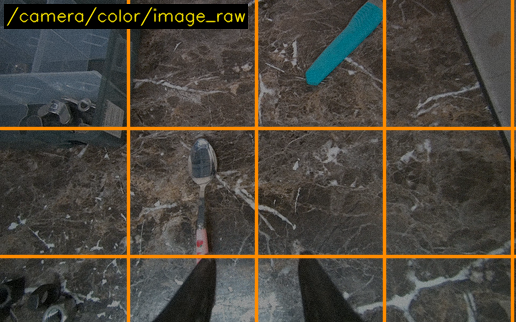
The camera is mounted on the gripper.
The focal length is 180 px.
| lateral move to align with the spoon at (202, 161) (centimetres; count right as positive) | -6 |
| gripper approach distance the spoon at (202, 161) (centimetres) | 12 |
